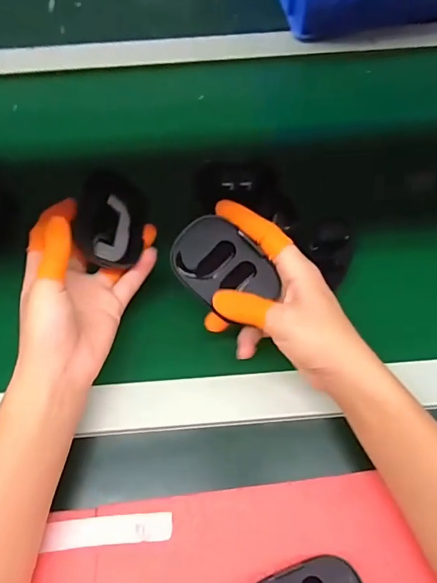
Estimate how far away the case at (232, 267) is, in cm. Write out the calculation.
Endpoints: (184, 228), (239, 321)
Physical span ≈ 8.6 cm
Span in pixels = √((239 − 184)² + (321 − 228)²) = 108 px
Focal length ≈ 450 px
Depth = focal length × physical span / span in pixels = 450 × 8.6 / 108 = 35.8 cm
